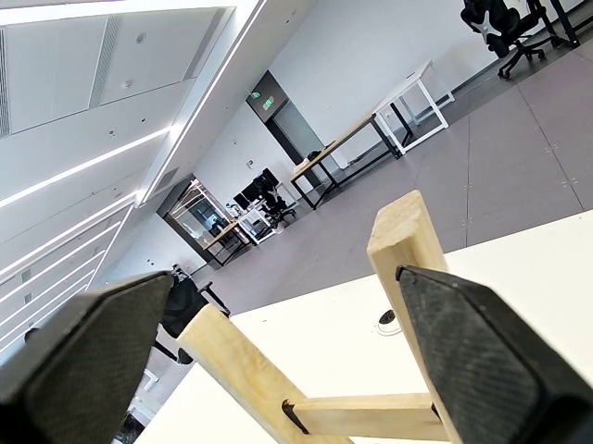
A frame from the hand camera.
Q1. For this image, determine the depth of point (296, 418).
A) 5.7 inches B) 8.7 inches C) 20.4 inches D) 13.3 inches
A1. B

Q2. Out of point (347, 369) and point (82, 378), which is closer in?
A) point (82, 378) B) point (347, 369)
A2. A

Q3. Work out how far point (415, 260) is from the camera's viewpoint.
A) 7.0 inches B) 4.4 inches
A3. B

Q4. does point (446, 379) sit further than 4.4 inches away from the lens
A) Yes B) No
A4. B

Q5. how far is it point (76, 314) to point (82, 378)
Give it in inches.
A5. 0.6 inches

